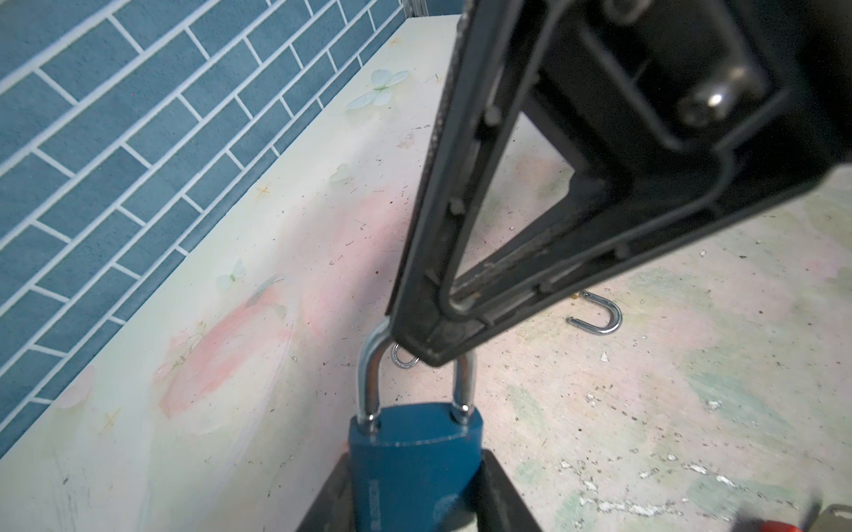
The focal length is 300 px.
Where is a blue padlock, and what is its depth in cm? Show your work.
Pixel: (415, 447)
Edge pixels: (350, 425), (482, 425)
Size in the image = 482 − 350 = 132 px
Physical size ≈ 3.6 cm
Depth = focal length × physical size / size in the image = 300 × 3.6 / 132 = 8.2 cm
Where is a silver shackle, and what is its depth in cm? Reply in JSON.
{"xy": [371, 405], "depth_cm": 8.4}
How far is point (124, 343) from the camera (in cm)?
39.6
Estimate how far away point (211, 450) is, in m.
0.284
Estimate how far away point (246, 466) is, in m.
0.266
